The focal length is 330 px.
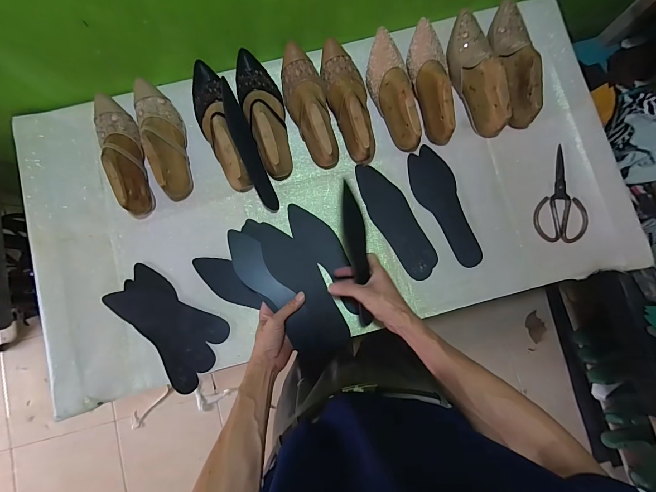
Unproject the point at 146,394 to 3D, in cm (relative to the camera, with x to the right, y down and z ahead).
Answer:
(-78.6, 64.3, 142.0)

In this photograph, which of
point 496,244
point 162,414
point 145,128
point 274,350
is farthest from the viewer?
point 162,414

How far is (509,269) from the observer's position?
0.688 m

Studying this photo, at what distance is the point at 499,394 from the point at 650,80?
3.475 ft

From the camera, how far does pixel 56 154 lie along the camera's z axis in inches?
27.10

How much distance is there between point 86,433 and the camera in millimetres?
1442

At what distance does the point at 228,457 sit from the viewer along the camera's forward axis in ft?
1.356

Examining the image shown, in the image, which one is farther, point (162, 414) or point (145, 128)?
point (162, 414)

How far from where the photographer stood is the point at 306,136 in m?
0.666

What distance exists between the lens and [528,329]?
1.458 metres

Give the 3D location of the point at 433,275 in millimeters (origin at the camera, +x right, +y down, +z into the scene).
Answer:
(219, 61, 676)

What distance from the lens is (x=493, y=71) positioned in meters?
0.634

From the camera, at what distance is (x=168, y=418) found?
1.427 meters

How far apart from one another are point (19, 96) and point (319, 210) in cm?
63.6

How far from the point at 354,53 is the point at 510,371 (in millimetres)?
1438

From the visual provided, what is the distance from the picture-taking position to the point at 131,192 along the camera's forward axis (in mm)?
621

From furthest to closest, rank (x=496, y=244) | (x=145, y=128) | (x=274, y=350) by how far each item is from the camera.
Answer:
(x=496, y=244) > (x=145, y=128) > (x=274, y=350)

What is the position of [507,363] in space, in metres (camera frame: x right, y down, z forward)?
(0.800, 0.526, 1.459)

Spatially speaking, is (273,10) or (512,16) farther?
(512,16)

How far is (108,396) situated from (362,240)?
0.595 m

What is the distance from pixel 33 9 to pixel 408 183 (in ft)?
2.300

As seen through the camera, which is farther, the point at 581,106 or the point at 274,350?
the point at 581,106

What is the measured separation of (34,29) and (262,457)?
0.764 meters
